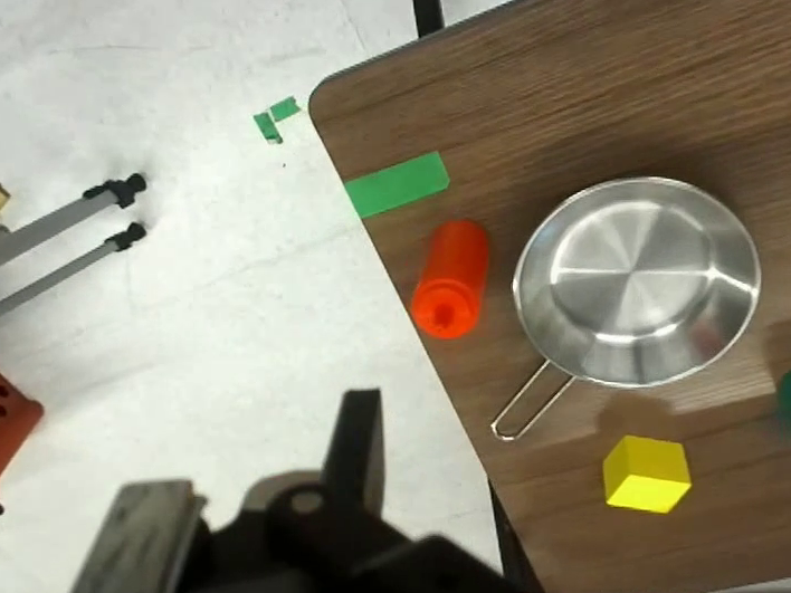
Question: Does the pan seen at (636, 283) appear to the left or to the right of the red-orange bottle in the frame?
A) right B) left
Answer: A) right

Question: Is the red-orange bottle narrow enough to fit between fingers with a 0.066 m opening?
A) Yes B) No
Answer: A) Yes

